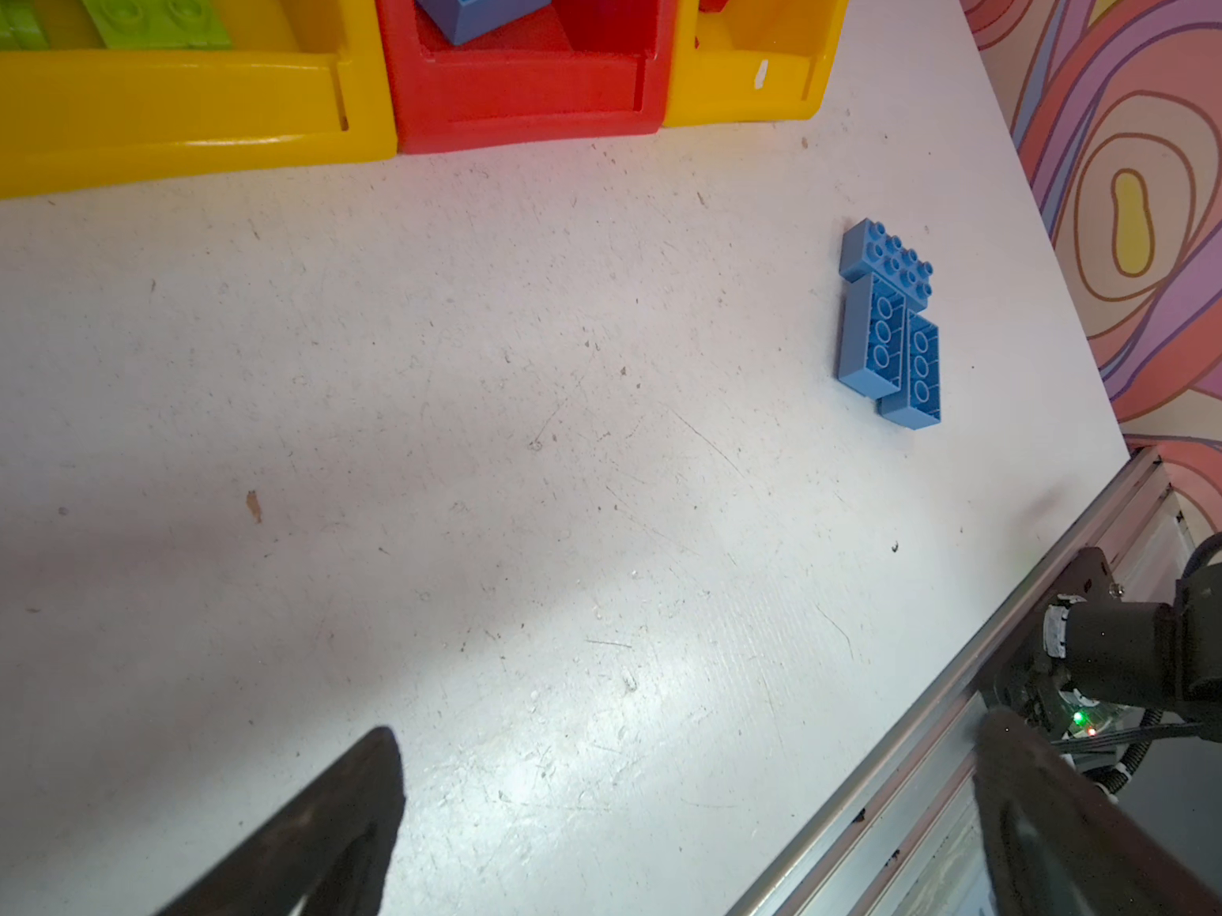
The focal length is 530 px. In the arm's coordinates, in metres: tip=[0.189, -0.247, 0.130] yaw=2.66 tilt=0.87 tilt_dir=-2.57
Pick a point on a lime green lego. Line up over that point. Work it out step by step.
Lime green lego: at (131, 27)
Spot straight below the gripper: (489, 684)
Error right in the image ≈ -0.127 m
Error up in the image ≈ 0.184 m
Image right, in the arm's axes = (cos(yaw), sin(yaw)) = (cos(2.66), sin(2.66)) = (-0.886, 0.463)
Image up, in the arm's axes = (-sin(yaw), cos(yaw)) = (-0.463, -0.886)
Move = error right × image right + error up × image up = -0.127 × (-0.886, 0.463) + 0.184 × (-0.463, -0.886) = (0.027, -0.222) m
New position = tip + move = (0.189, -0.247) + (0.027, -0.222) = (0.216, -0.469) m
Distance to move = √(0.027² + (-0.222)²) = 0.224 m
Lined up before moving (within 0.02 m)? 0.224 ≥ 0.02, so no
